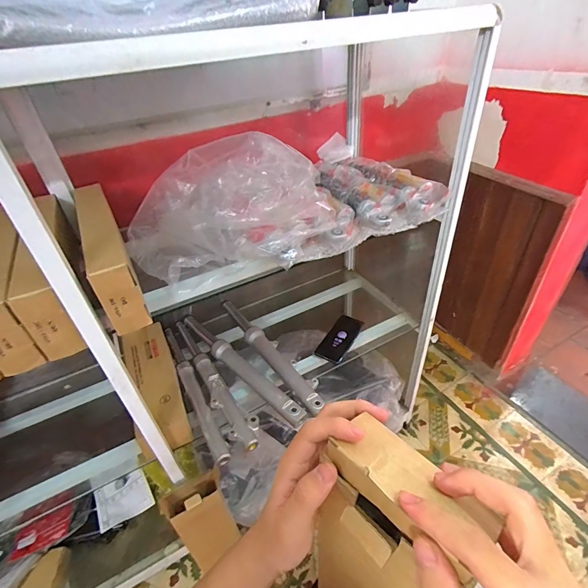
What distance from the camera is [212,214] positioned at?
65.0 cm

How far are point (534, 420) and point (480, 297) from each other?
47.3 centimetres

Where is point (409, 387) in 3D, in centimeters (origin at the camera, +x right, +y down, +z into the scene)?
(37.2, 30.0, 111.6)

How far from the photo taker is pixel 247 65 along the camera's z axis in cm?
83.0

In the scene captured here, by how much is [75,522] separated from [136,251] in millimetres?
785

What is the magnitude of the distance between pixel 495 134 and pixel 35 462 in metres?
1.67

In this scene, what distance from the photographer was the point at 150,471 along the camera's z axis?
1012 millimetres

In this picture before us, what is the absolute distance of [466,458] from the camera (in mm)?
1136

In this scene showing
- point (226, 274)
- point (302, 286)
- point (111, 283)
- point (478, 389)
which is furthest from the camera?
point (478, 389)

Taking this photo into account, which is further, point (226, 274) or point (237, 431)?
point (237, 431)

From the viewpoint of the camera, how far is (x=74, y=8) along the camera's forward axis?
0.40 metres

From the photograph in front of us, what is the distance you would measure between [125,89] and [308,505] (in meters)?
0.82

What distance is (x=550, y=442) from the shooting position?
115.3 centimetres

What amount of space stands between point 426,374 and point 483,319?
31.6 cm

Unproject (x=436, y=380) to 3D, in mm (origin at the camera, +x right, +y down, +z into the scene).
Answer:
(570, 347, 1387)

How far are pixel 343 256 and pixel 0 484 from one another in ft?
4.00

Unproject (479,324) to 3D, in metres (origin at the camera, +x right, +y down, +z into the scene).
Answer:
(0.688, 0.115, 1.291)

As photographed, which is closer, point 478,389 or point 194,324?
point 194,324

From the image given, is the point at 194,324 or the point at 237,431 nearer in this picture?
the point at 237,431

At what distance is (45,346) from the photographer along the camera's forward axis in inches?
18.87

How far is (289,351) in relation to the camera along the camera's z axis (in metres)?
1.16

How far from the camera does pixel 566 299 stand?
1725 millimetres

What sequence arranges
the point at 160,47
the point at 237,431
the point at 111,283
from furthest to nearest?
the point at 237,431, the point at 111,283, the point at 160,47
